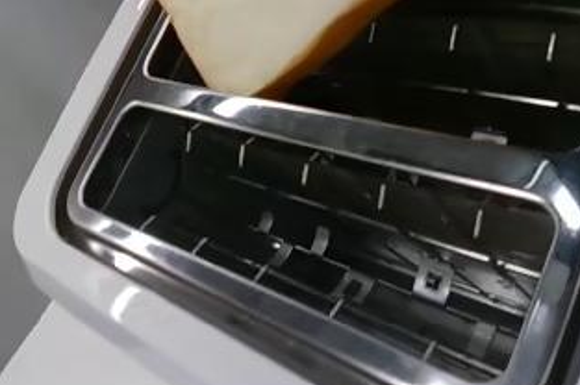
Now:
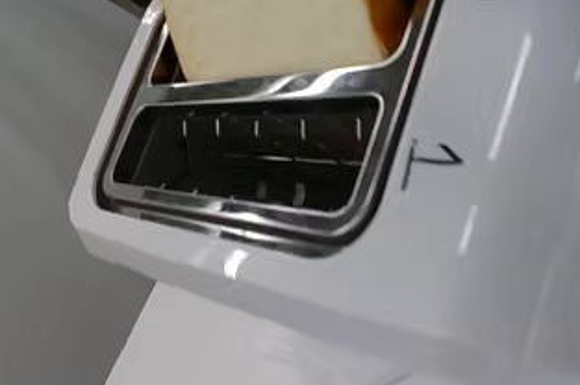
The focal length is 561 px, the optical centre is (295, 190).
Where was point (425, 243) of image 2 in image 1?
out of view
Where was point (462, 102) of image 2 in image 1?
out of view
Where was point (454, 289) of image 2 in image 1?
out of view
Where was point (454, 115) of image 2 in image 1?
out of view
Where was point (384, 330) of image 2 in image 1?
out of view
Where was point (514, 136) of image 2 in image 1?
out of view
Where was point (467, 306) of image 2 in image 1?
out of view
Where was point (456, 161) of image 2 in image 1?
out of view
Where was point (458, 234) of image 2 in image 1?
out of view
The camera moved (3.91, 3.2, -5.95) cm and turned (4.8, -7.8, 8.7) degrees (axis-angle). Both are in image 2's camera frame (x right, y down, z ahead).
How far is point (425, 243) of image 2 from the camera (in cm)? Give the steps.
In image 1: out of view, so can't triangulate
Estimated depth ≈ 13.7 cm
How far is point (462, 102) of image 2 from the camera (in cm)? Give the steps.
In image 1: out of view, so can't triangulate
Estimated depth ≈ 14.4 cm
